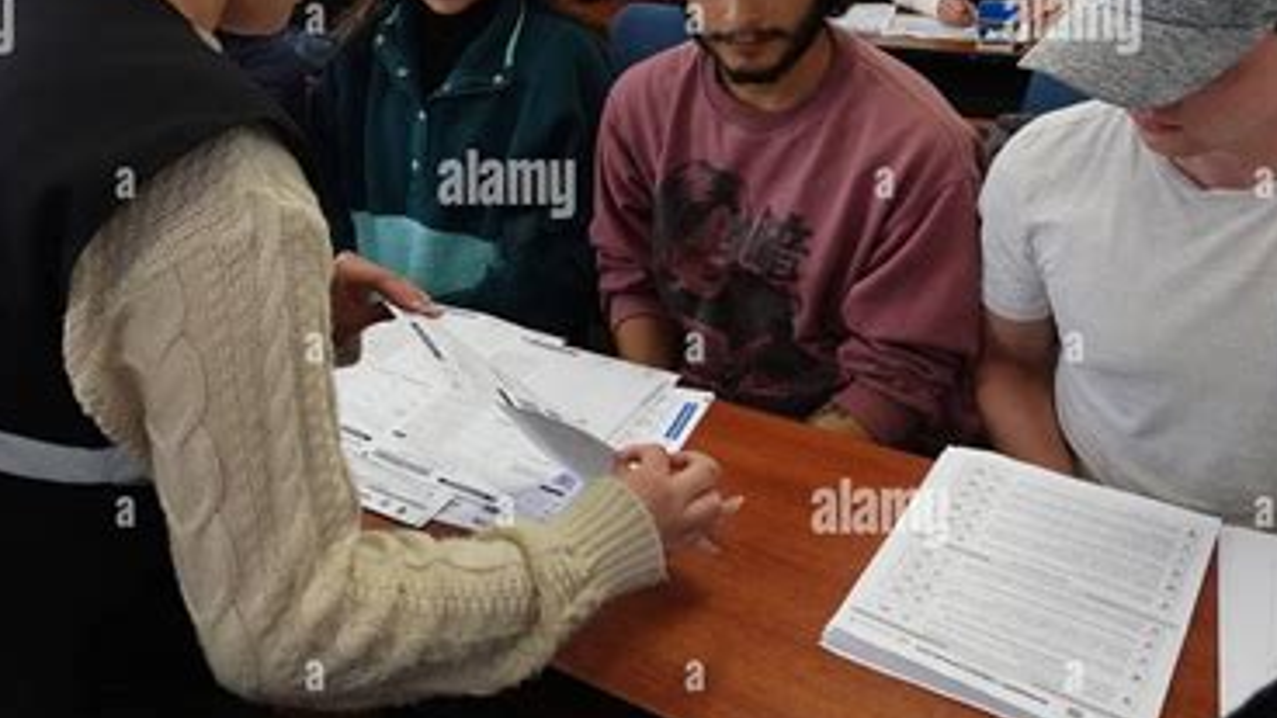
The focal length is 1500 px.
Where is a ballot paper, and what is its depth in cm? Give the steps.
Position in the image: (1032, 598)
Edges: (862, 577), (1188, 615)
Apparent span = sqrt((1188 - 862)^2 + (615 - 577)^2) = 328 px
Physical span: about 23.9 cm
Distance from the camera = focal length * physical span / apparent span = 1500 * 23.9 / 328 = 109.3 cm
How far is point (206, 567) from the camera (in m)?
0.898
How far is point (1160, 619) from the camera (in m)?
1.067
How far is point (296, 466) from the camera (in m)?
0.889
